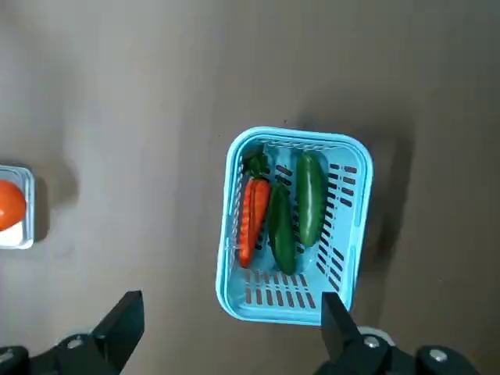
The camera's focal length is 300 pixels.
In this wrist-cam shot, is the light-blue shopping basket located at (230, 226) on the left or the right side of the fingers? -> For the light-blue shopping basket located at (230, 226), it's left.
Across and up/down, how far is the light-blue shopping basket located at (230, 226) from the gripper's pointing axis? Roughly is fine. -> Aligning the claw with the light-blue shopping basket located at (230, 226) in gripper coordinates takes 2 cm left and 3 cm down.
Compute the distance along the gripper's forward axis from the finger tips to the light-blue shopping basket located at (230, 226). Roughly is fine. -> 27 cm from the fingertips.
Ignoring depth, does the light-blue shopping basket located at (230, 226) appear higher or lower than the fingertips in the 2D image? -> In the 2D image, the light-blue shopping basket located at (230, 226) appears higher than the fingertips.
